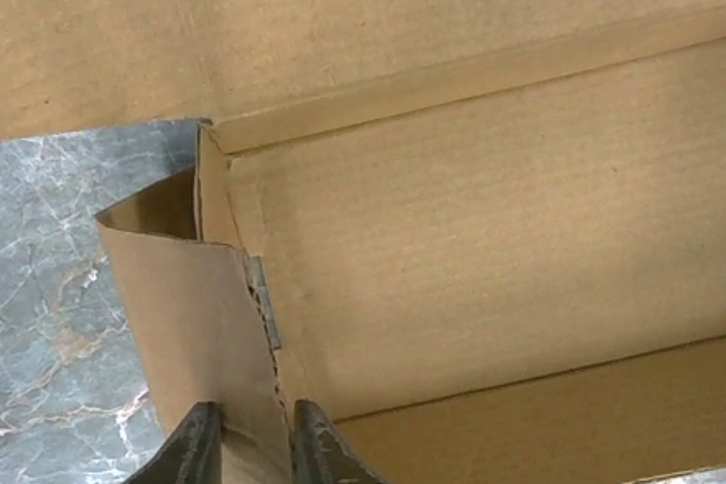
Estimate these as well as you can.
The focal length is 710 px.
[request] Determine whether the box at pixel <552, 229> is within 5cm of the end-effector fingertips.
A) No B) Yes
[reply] A
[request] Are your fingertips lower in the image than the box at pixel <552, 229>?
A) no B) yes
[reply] B
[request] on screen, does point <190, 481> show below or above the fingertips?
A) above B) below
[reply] B
